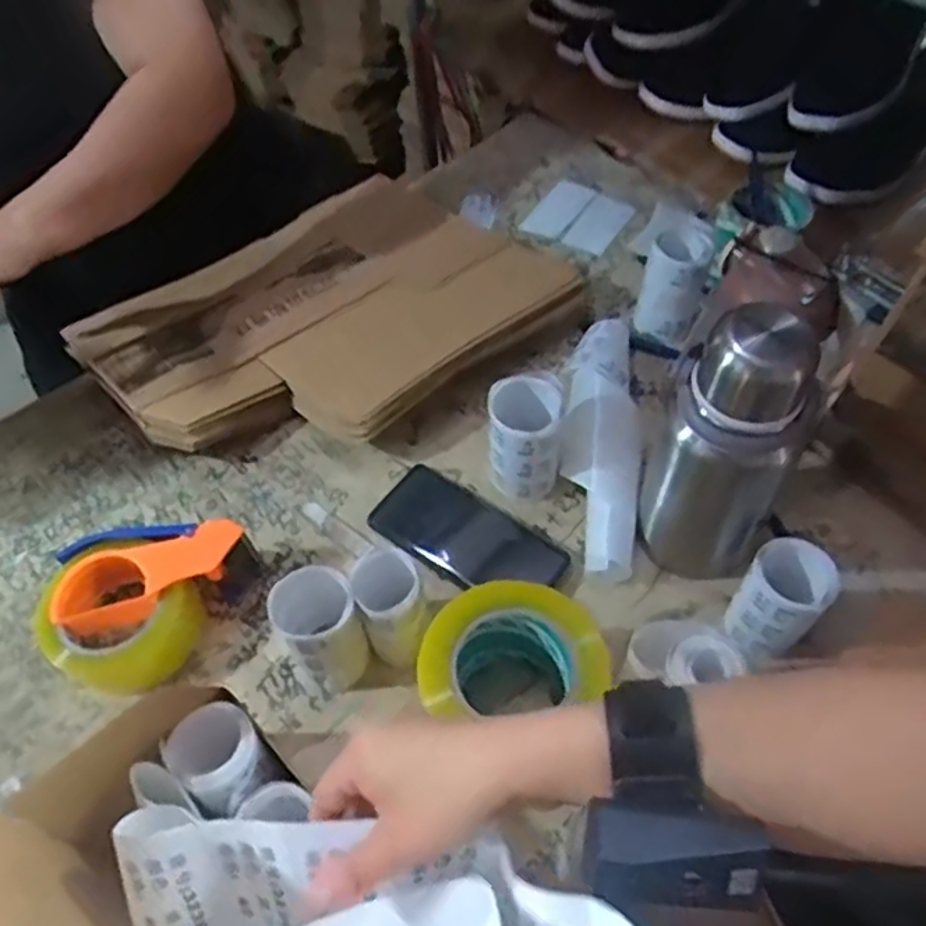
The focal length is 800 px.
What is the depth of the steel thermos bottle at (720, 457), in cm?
58.2
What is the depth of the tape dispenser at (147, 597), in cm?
62.3
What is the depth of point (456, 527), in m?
0.667
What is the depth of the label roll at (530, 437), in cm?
68.2
